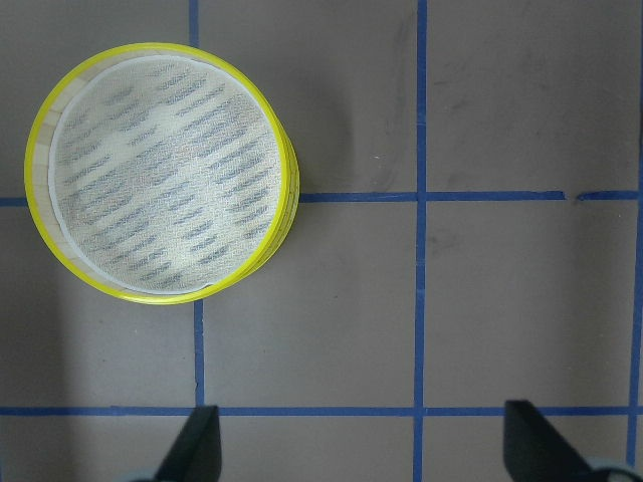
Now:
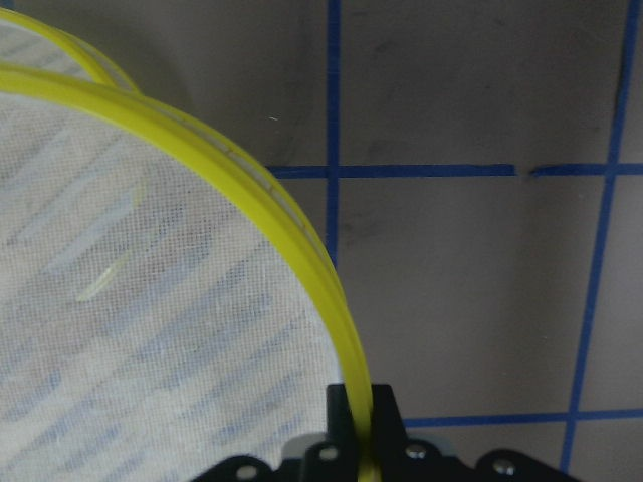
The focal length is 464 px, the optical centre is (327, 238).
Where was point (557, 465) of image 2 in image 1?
[623, 458]
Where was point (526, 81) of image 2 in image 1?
[568, 128]
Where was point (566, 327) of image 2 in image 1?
[618, 327]
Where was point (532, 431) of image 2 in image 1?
[597, 424]
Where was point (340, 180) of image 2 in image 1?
[427, 202]
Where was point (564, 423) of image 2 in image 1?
[626, 417]
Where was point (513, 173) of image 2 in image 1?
[564, 197]
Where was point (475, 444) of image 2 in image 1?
hidden
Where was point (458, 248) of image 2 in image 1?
[522, 258]
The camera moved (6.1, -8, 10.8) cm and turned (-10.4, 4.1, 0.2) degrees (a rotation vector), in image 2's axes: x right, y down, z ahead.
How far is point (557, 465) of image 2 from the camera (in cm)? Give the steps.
Same point in image 1: (623, 458)
Lens distortion: small
Corrected for the turn = (623, 458) rotated by (10.4, -4.1, -0.2) degrees = (562, 355)
Disparity in y = 355 − 465 = -110 px
Pixels from centre = 355 − 238 = 117 px
Depth = (focal length × move down − pixels from centre × move ahead) ÷ disparity = (464 × (-8) − 117 × 10.8) ÷ (-110) = (-3712 − 1263.6) ÷ (-110) = -4975.6 ÷ (-110) = 45.2 cm
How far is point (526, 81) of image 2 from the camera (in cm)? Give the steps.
Same point in image 1: (568, 128)
Lens distortion: small
Corrected for the turn = (568, 128) rotated by (10.4, -4.1, -0.2) degrees = (540, 39)
Disparity in y = 39 − 81 = -42 px
Pixels from centre = 39 − 238 = -199 px
Depth = (focal length × move down − pixels from centre × move ahead) ÷ disparity = (464 × (-8) − (-199) × 10.8) ÷ (-42) = (-3712 − (-2149.2)) ÷ (-42) = -1562.8 ÷ (-42) = 37.2 cm
